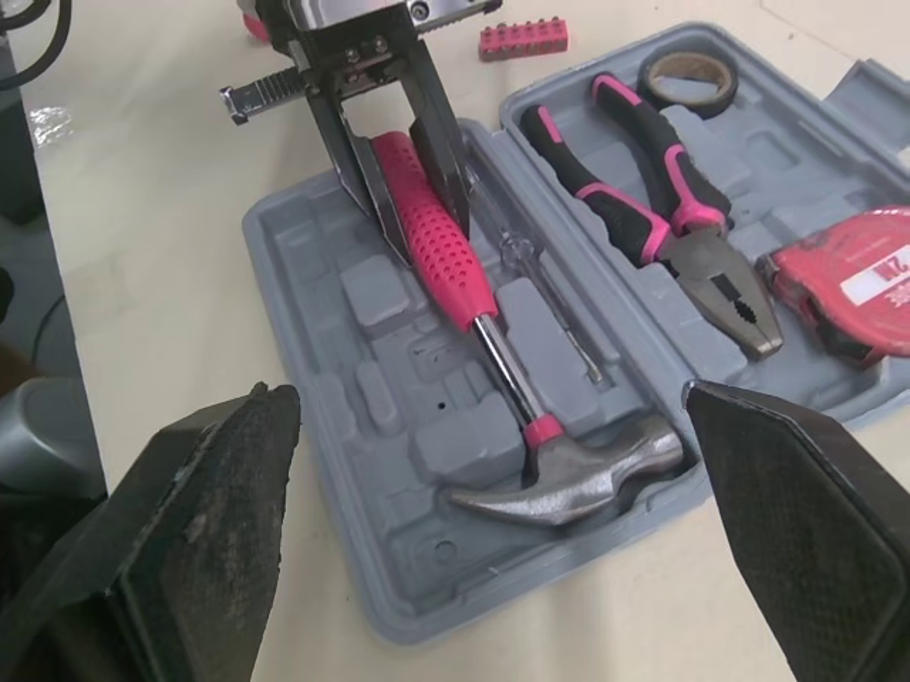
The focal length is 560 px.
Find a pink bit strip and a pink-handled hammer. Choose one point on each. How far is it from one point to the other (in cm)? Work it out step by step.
Pink bit strip: at (526, 37), depth ≈ 30.2 cm
Pink-handled hammer: at (484, 306), depth ≈ 20.4 cm
Offset in the image plane ≈ 15.8 cm
Depth offset = 30.2 − 20.4 = 9.8 cm
Distance = √(offset in the image plane² + depth offset²) = √(15.8² + 9.8²) = 18.6 cm
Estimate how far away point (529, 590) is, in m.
0.160
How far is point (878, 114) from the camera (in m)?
0.223
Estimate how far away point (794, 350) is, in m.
0.188
